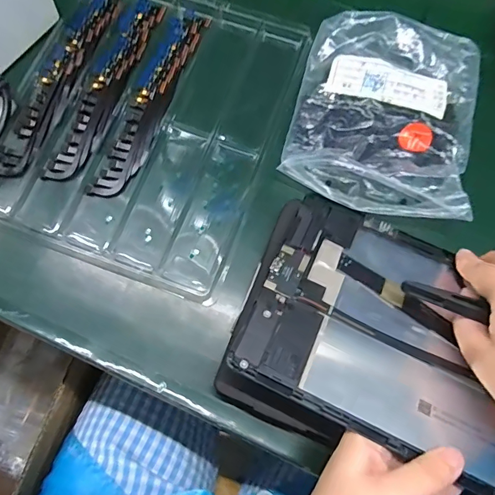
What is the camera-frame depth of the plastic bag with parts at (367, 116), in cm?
34.4
